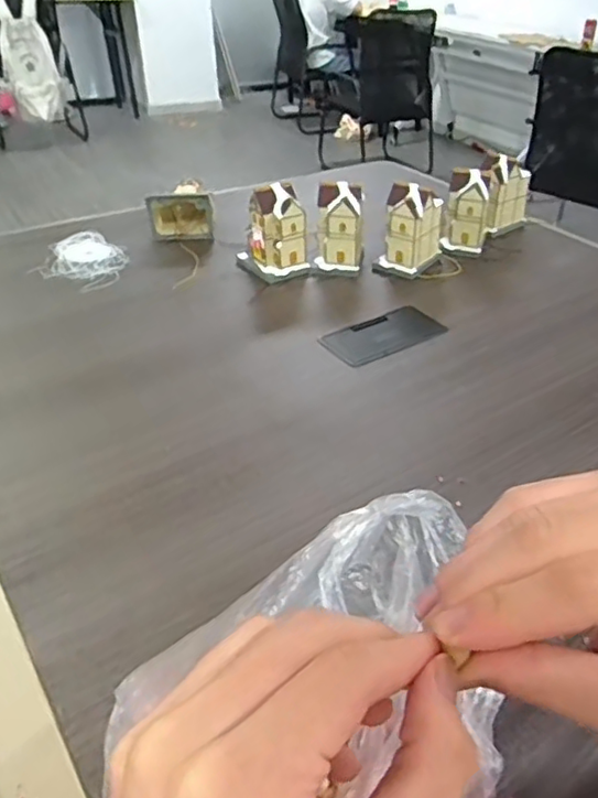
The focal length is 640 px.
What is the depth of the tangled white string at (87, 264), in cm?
95.6
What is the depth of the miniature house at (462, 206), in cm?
104.8
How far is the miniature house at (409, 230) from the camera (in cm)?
97.9
